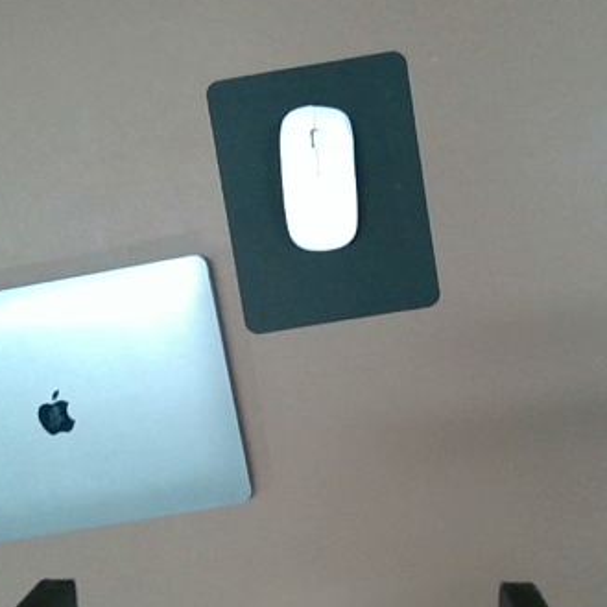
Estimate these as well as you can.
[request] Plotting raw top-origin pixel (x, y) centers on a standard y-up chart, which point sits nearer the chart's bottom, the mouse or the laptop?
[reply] The mouse
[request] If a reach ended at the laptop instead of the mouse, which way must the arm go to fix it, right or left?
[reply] Right
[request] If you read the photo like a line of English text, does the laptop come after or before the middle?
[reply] Before
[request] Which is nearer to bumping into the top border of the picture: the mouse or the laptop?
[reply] The mouse
